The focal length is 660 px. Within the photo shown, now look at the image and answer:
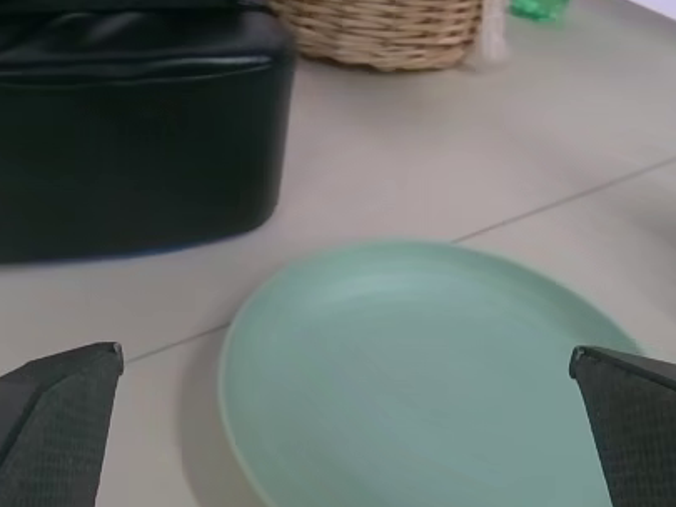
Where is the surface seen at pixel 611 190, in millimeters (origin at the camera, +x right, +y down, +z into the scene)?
(188, -42, 474)

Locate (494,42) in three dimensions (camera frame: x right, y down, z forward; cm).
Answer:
(13.2, -17.8, 58.7)

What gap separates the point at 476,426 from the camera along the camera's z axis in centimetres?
28.3

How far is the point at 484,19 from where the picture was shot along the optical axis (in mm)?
576

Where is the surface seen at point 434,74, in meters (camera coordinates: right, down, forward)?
(0.082, -0.154, 0.593)

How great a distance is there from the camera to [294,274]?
0.325 meters

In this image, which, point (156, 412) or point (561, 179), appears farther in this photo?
point (561, 179)

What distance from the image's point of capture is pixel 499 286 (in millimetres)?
349

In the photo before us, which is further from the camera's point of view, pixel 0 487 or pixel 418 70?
pixel 418 70

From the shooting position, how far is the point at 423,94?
558 mm

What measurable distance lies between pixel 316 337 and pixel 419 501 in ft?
0.306

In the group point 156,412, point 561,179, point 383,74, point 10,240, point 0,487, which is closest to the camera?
point 0,487

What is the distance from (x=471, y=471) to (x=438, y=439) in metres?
0.019

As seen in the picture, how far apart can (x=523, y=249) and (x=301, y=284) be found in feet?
0.494

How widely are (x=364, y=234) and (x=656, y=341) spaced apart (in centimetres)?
16.6

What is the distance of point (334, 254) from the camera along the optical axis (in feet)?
1.112

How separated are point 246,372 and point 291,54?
0.163 meters

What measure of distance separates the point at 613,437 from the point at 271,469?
0.170 meters

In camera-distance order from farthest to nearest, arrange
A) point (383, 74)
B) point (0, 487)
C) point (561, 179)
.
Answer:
point (383, 74)
point (561, 179)
point (0, 487)

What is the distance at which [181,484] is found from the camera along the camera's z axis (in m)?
0.239

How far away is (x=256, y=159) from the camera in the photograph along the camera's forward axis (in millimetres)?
353

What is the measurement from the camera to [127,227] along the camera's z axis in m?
0.342

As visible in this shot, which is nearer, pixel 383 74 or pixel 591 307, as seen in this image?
pixel 591 307
